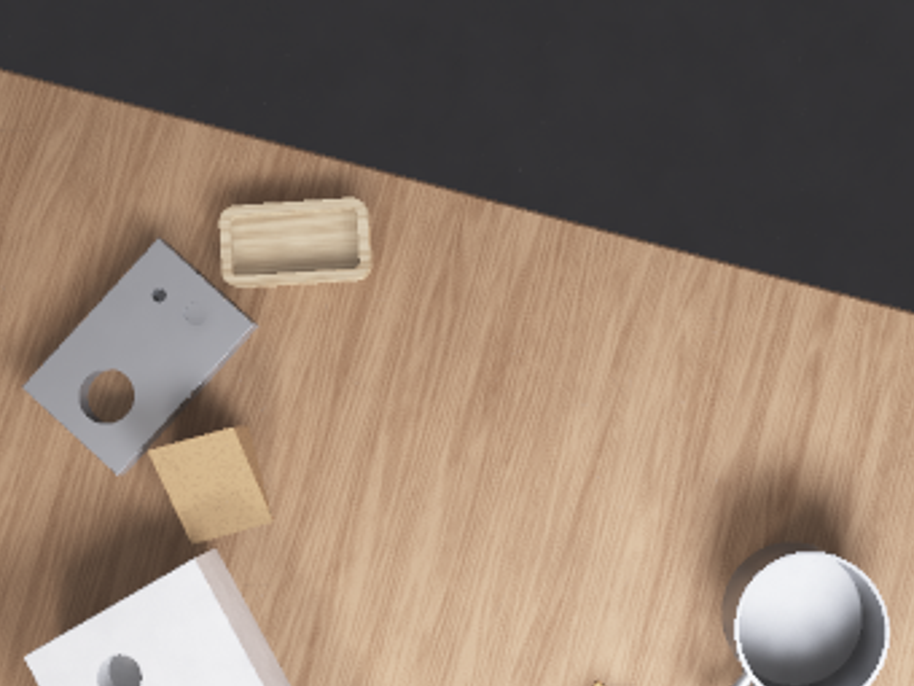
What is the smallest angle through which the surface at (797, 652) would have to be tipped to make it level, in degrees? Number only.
0
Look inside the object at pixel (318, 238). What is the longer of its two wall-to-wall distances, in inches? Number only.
3
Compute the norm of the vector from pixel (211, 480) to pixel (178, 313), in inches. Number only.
4
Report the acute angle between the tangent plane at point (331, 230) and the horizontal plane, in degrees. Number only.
0
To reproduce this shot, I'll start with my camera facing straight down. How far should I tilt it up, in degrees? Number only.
3
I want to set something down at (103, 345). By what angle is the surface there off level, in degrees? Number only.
0
